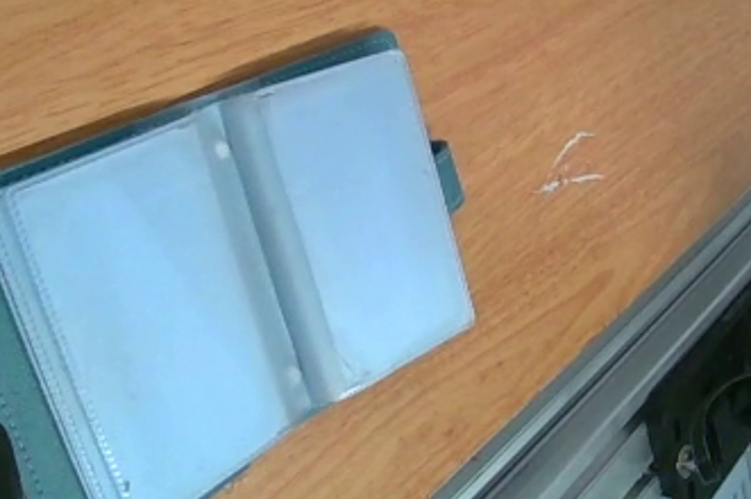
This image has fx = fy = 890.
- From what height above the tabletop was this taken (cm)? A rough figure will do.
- Approximately 22 cm.
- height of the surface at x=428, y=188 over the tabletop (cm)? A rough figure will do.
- Approximately 2 cm.
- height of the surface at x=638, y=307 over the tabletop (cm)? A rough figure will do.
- Approximately 0 cm.
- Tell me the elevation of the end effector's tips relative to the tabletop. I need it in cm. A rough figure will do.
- Approximately 15 cm.
